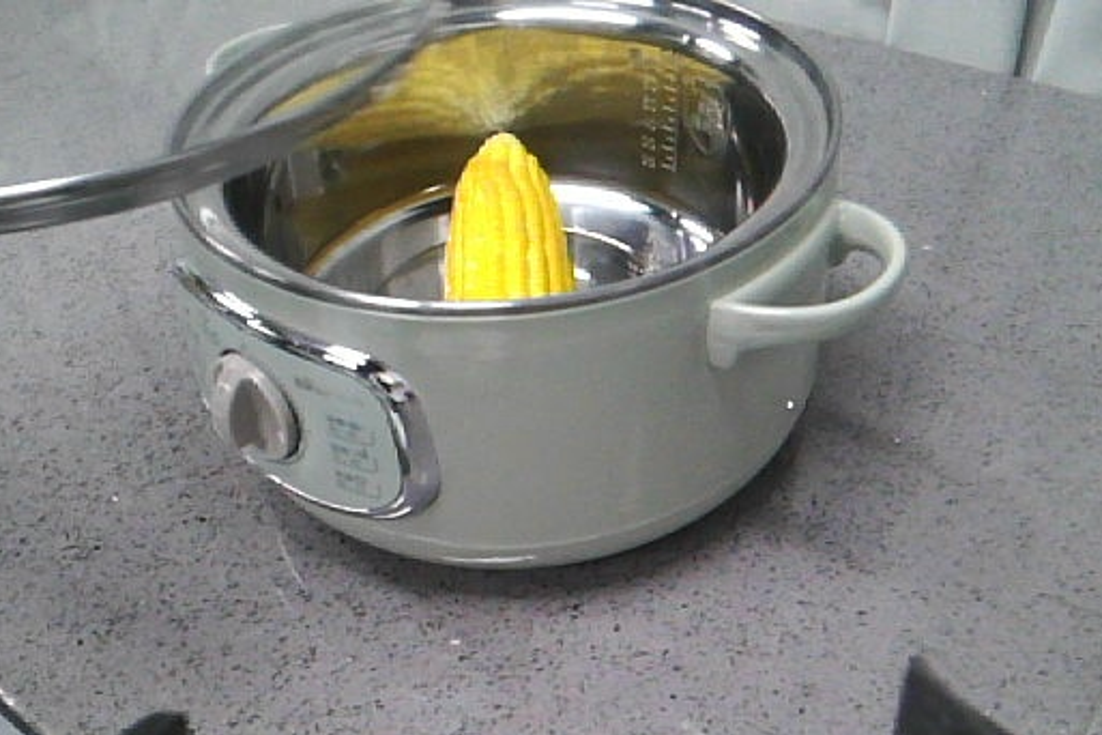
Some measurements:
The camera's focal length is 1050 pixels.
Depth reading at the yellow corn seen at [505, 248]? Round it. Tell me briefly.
Roughly 40 cm from the viewpoint.

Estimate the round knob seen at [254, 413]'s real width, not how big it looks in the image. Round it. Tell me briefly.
Something like 4 cm.

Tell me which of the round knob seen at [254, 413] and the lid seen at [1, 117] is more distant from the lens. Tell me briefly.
That would be the lid.

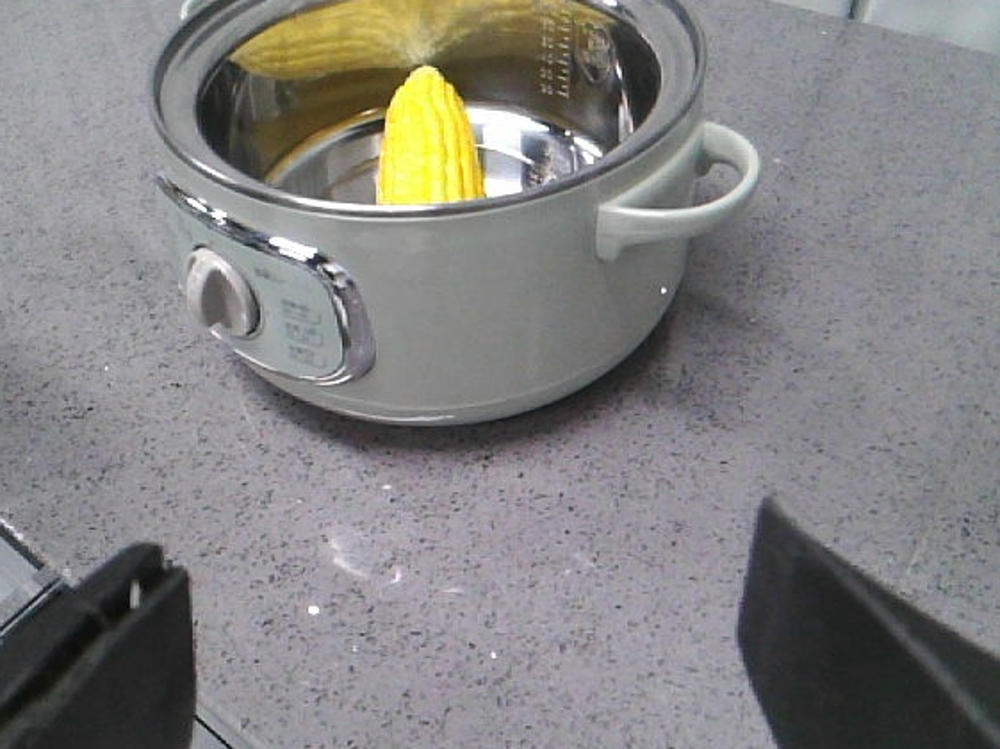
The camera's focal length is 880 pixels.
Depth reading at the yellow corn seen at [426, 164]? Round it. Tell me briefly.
Roughly 40 cm from the viewpoint.

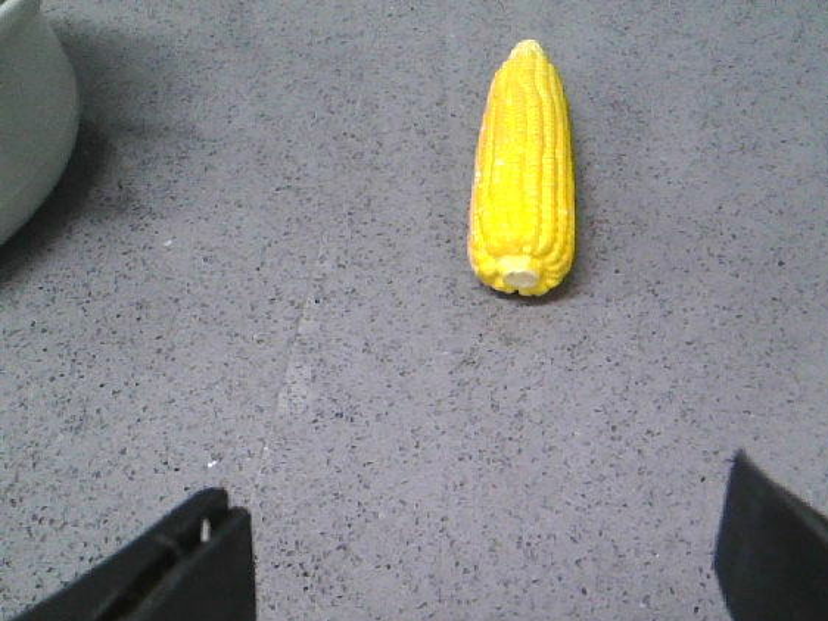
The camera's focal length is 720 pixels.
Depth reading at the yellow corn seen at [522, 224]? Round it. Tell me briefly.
Roughly 33 cm from the viewpoint.

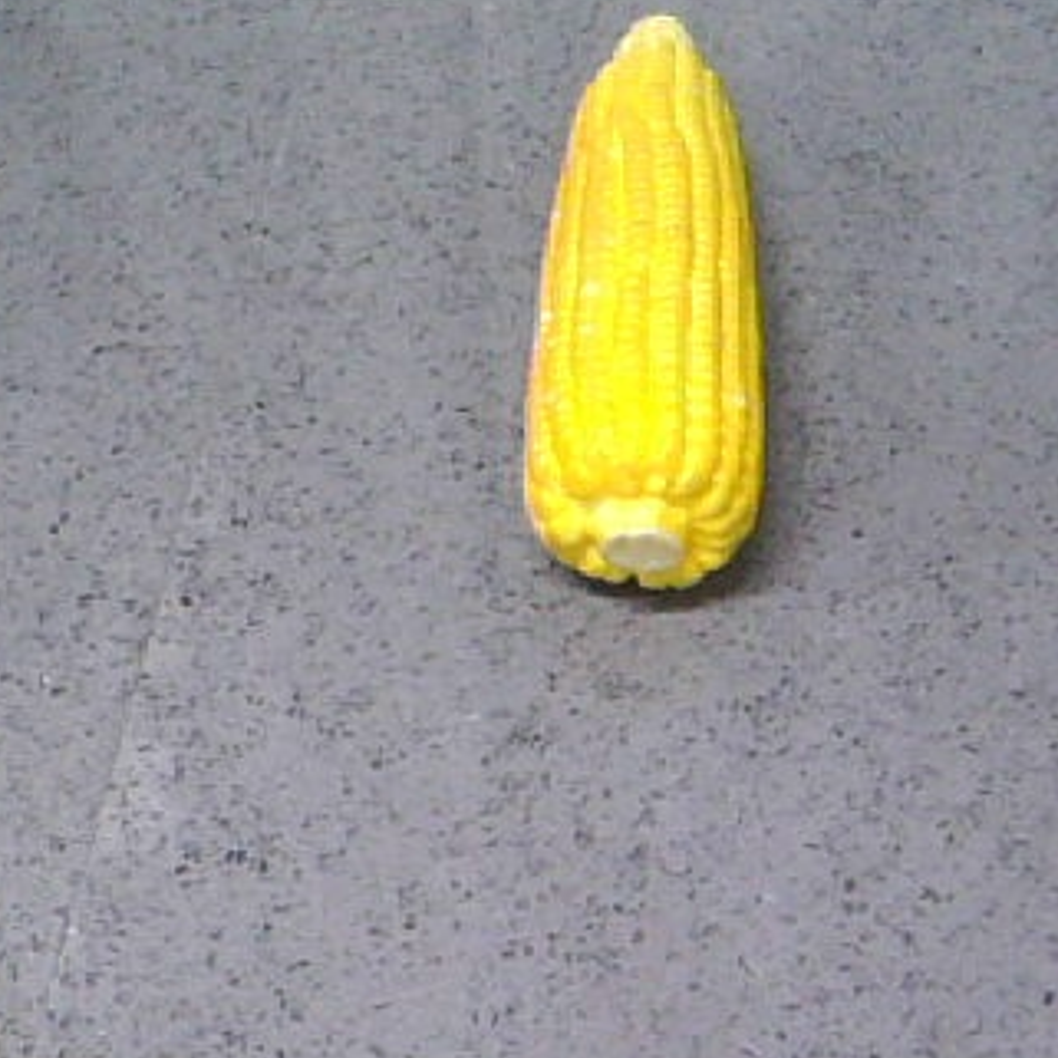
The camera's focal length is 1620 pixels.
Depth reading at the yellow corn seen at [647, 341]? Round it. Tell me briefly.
Roughly 34 cm from the viewpoint.

